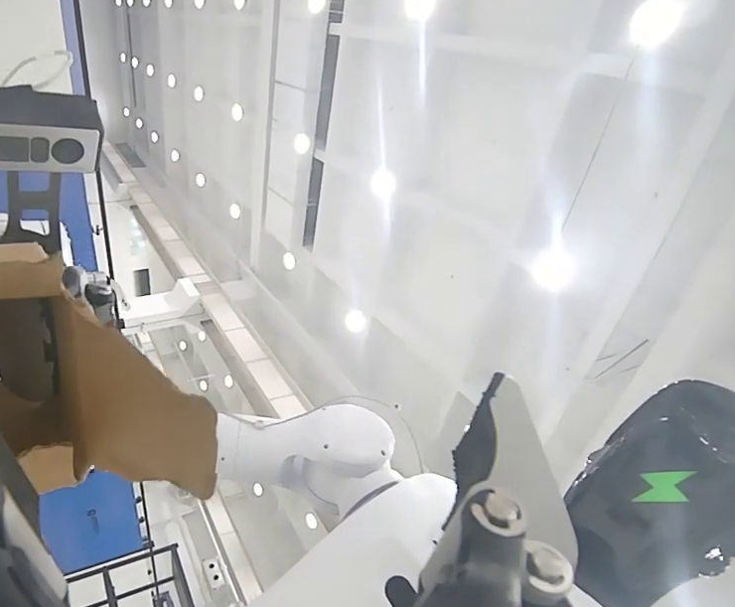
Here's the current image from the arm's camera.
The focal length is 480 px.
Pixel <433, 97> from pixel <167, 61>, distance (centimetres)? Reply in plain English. The distance separating pixel <433, 97> and pixel <167, 61> is roughly 485.4 centimetres.
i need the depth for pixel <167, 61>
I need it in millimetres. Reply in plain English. From the lens, pixel <167, 61> is about 7214 millimetres away.
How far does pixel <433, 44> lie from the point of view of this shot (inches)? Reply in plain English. From the viewpoint of this photo, pixel <433, 44> is 179.8 inches away.
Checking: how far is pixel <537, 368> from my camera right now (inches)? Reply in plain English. Looking through the camera, pixel <537, 368> is about 179.2 inches away.
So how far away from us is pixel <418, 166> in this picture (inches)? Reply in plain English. Seen from the camera, pixel <418, 166> lies at a depth of 193.8 inches.
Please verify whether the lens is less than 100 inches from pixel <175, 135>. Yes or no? no
